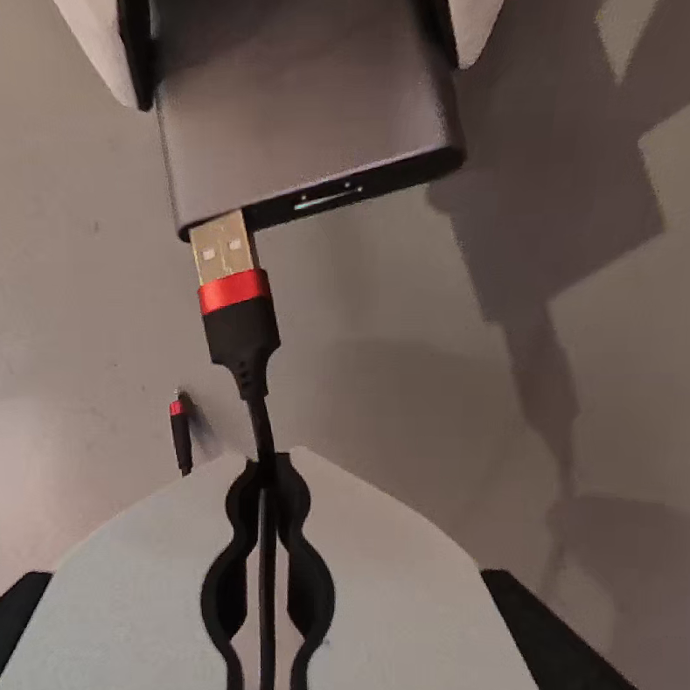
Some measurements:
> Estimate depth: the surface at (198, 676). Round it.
7 centimeters
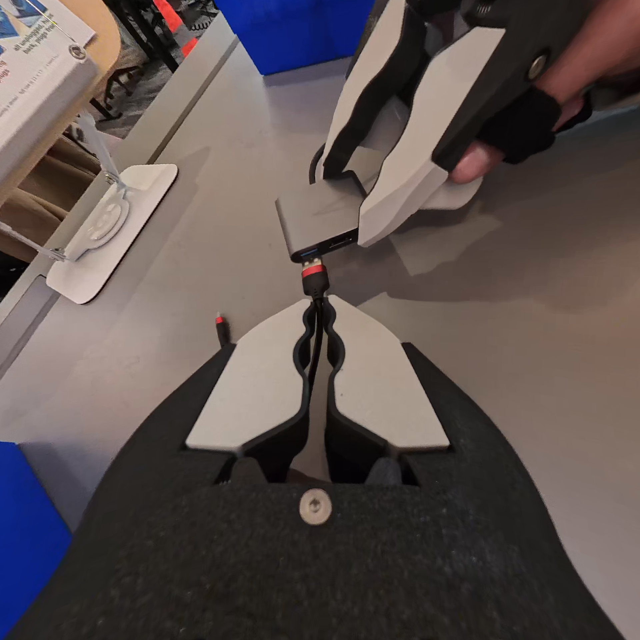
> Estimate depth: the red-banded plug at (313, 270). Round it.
15 centimeters
